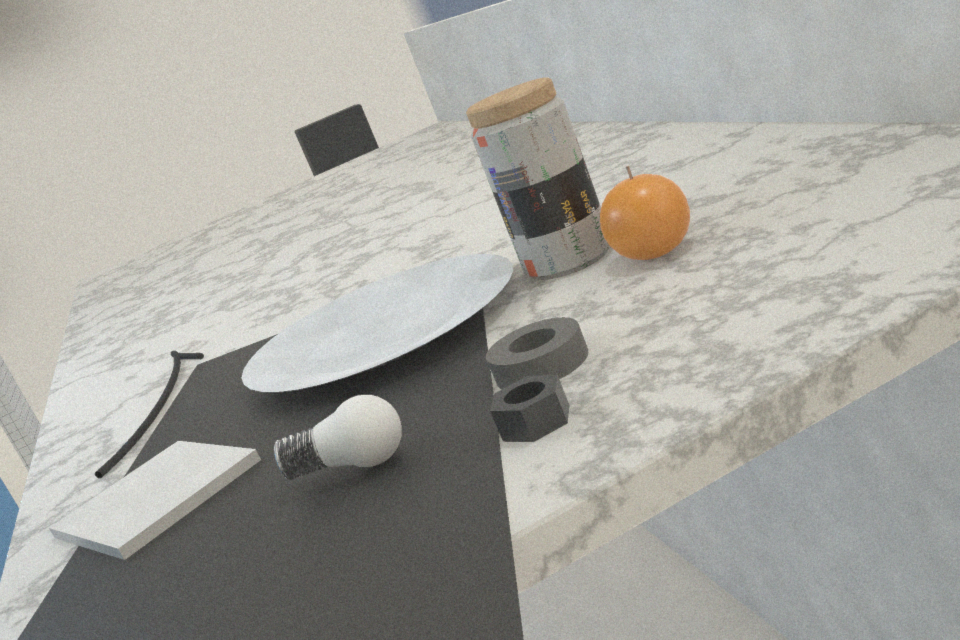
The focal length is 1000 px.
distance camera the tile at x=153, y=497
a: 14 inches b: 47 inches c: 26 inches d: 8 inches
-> c
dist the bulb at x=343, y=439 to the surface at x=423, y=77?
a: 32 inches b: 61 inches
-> b
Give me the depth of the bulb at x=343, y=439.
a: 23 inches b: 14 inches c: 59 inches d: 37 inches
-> a
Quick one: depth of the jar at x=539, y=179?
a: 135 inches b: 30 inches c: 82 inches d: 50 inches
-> b
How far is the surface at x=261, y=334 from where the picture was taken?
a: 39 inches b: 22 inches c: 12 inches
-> a
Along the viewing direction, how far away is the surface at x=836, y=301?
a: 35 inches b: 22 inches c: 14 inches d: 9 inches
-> b
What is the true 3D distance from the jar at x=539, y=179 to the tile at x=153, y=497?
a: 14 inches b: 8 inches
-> a
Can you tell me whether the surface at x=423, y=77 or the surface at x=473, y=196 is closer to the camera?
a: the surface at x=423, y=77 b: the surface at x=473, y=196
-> b
